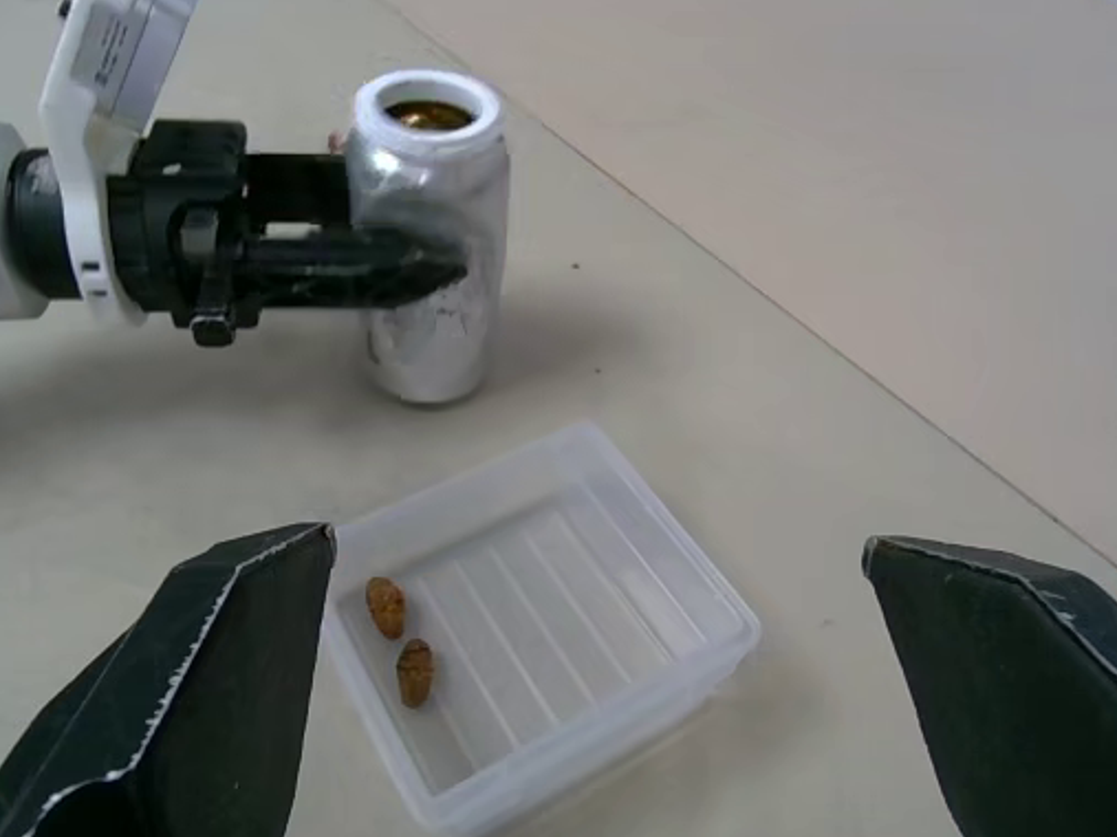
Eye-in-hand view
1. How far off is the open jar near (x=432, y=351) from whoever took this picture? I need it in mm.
312
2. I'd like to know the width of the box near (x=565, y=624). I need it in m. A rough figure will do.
0.12
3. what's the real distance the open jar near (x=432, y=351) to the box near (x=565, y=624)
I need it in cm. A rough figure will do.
11
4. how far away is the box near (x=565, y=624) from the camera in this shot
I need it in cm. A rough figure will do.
27
